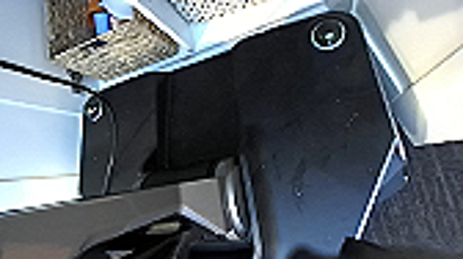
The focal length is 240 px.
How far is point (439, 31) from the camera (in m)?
0.30
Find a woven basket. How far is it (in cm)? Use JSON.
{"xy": [199, 12], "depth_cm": 67.5}
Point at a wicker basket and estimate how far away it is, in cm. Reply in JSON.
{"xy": [103, 56], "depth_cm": 67.7}
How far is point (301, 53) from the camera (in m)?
0.43
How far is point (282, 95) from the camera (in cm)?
42.8
